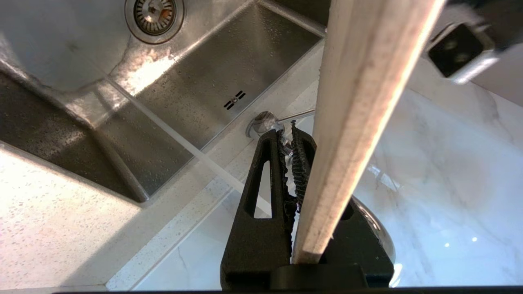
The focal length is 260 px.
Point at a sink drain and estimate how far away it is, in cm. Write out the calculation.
Pixel: (153, 15)
Edge pixels: (126, 22), (182, 22)
Apparent size = 182 - 126 = 56 px
True size ≈ 10.4 cm
Depth = focal length × true size / apparent size = 260 × 10.4 / 56 = 48.3 cm
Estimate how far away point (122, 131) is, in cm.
50.1
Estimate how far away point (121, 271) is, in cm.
49.8
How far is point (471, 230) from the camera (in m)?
0.490
